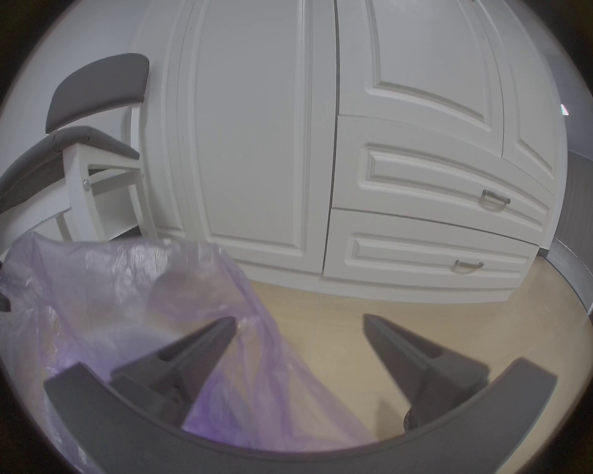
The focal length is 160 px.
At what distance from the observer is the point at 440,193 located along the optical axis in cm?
25.4

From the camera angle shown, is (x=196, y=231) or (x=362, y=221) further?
(x=196, y=231)

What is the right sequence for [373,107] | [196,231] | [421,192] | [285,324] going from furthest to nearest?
[196,231]
[285,324]
[421,192]
[373,107]

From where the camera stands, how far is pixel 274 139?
0.291m

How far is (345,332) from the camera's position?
34.1cm

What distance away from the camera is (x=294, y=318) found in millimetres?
382

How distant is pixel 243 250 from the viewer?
1.434 ft

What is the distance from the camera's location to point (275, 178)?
0.328m

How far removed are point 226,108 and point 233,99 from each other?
0.080 feet

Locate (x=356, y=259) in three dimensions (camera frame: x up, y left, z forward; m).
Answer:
(-0.052, -0.145, 0.368)

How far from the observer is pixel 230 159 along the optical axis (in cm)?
32.8

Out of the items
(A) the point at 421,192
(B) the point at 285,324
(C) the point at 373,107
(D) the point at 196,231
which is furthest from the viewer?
(D) the point at 196,231

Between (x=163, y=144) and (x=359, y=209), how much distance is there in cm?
56.2

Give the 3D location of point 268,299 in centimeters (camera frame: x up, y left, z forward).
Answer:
(-17.7, 8.0, 43.6)

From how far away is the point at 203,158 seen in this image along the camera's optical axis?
34.0cm

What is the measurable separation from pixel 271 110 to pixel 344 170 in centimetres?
18.8

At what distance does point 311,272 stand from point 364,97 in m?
0.414

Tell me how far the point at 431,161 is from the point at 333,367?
1.480 feet

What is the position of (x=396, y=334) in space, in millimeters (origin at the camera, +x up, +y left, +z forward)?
(-53, -55, 70)

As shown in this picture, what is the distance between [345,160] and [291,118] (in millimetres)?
132

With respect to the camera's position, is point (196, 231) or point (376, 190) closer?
point (376, 190)

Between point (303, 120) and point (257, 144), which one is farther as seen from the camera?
point (257, 144)

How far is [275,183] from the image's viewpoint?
0.332 metres
